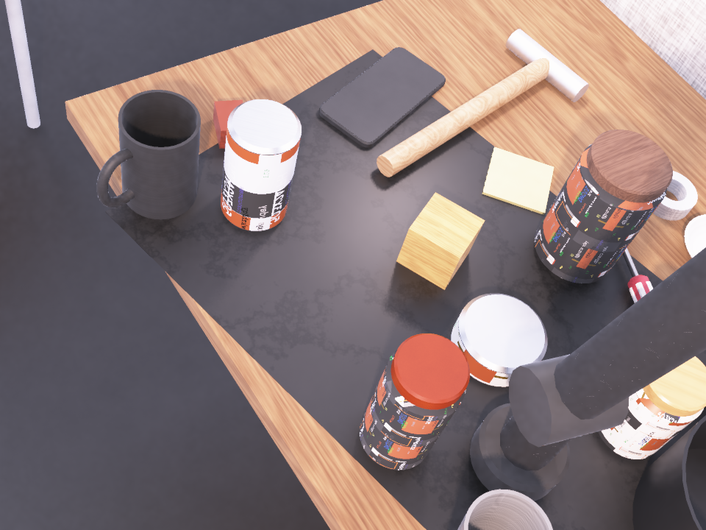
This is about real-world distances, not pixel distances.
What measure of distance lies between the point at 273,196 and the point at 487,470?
31.1cm

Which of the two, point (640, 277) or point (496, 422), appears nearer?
point (496, 422)

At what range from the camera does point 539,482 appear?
0.730m

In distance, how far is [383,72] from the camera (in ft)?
3.314

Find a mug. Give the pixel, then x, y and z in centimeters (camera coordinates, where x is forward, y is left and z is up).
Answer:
(154,168), at (78.9, 17.8, 8.6)

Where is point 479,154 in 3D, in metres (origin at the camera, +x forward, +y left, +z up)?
(0.976, -0.141, 0.122)

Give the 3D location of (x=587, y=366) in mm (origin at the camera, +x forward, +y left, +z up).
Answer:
(596, -159, -69)

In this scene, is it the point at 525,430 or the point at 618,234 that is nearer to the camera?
the point at 525,430

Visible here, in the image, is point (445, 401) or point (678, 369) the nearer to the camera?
point (445, 401)

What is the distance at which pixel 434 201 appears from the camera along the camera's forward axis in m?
0.853

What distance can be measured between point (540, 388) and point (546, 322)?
232 millimetres

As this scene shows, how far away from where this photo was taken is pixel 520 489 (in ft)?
2.386

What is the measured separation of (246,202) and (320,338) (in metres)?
0.145

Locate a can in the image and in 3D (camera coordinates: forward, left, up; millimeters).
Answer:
(259,163), at (776, 83, 89)

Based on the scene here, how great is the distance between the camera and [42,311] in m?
1.692

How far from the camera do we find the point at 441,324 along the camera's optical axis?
33.16 inches

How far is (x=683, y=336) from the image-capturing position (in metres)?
0.507

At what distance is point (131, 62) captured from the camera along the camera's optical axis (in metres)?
2.094

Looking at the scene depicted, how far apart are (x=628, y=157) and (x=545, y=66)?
27.9 cm
